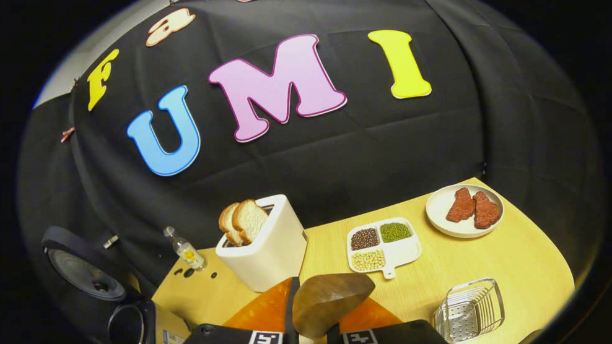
**Say which is nearer to the lens: the point at 433,302 or the point at 436,111.
(A) the point at 436,111 (B) the point at 433,302**
(B)

**Depth estimate for the point at 202,273, please.
(A) 81.6 cm (B) 134.7 cm (C) 222.5 cm (D) 49.4 cm**
(D)

**From this vantage point, how far off is the point at 306,177?
(A) 283.1 cm (B) 609.9 cm (C) 61.0 cm (D) 131.4 cm**
(C)

**Estimate the camera's range to the wooden spoon at 332,303.
(A) 12.2 cm (B) 6.9 cm**
(B)

**Of the two, the point at 240,231 and the point at 212,198, which one is farther back?
(A) the point at 212,198 (B) the point at 240,231**
(A)

**Straight-line distance, the point at 354,112 to the point at 240,231?
(A) 12.2 cm (B) 92.3 cm (C) 47.0 cm (D) 23.9 cm**
(C)

**How much distance separates the camera from the point at 354,112?
(A) 16.0 cm (B) 29.7 cm (C) 55.3 cm**
(C)

